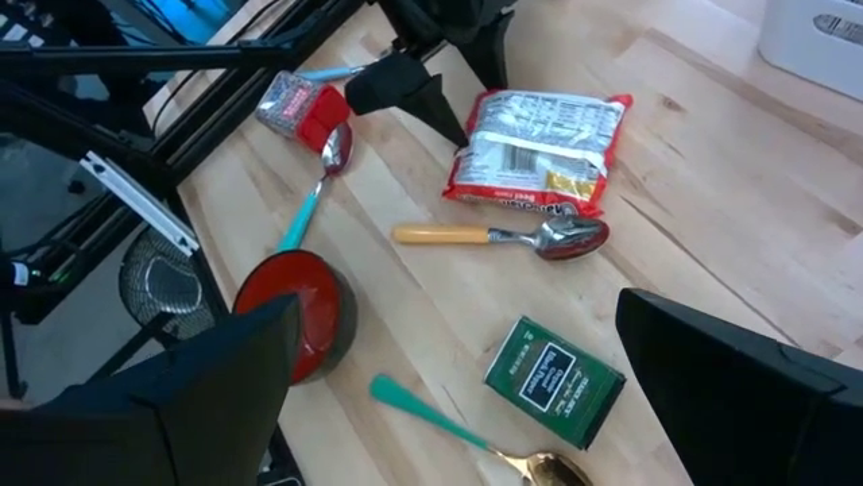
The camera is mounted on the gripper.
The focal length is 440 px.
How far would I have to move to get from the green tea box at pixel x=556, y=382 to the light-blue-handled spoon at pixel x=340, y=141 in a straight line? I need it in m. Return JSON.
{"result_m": 0.317}

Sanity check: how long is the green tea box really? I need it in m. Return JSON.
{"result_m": 0.081}

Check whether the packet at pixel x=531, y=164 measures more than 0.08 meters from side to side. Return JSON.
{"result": true}

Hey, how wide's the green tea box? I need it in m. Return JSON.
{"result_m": 0.056}

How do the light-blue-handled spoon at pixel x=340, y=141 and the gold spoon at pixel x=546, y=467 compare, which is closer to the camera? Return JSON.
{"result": "gold spoon"}

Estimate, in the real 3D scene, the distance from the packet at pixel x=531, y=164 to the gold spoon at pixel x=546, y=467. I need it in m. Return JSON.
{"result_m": 0.222}

